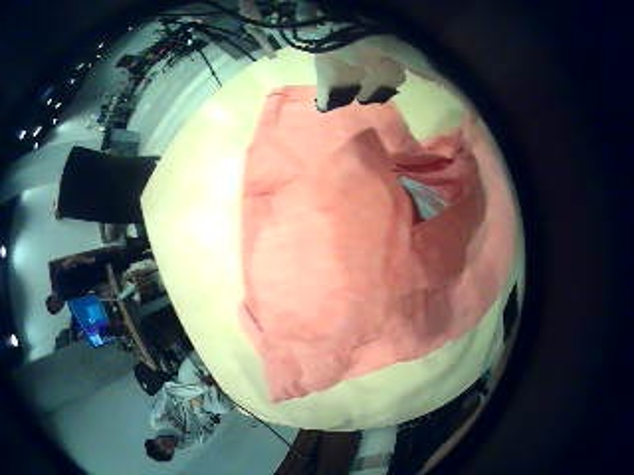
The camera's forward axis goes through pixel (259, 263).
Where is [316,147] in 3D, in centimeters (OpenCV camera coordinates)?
(5.6, -11.5, 11.7)

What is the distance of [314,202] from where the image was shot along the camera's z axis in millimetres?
121

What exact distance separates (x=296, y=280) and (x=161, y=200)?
338 mm

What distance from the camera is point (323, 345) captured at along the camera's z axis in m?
0.125

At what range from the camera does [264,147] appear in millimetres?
134

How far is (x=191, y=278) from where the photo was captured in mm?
280

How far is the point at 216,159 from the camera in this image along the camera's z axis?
0.624ft

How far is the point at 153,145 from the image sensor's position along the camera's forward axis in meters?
1.465

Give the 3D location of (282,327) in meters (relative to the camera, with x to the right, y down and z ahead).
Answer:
(0.027, 0.074, 0.160)

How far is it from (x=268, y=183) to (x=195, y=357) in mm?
1249

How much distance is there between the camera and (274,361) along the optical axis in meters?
0.160

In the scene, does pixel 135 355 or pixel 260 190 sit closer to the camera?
pixel 260 190

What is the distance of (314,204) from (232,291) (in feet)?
0.562

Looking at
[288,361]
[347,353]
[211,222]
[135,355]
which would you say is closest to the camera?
[347,353]

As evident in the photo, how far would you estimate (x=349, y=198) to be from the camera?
99mm

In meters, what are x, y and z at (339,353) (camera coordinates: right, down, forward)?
(0.078, 0.087, 0.118)

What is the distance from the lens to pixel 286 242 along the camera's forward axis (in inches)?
5.59

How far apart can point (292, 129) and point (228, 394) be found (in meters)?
0.608

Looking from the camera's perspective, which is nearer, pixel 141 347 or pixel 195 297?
pixel 195 297

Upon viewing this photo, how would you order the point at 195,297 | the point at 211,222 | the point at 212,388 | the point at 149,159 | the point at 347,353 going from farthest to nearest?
the point at 212,388
the point at 149,159
the point at 195,297
the point at 211,222
the point at 347,353

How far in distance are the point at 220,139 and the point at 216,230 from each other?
144 millimetres

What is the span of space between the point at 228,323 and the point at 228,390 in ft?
0.920

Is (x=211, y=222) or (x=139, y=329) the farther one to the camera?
(x=139, y=329)
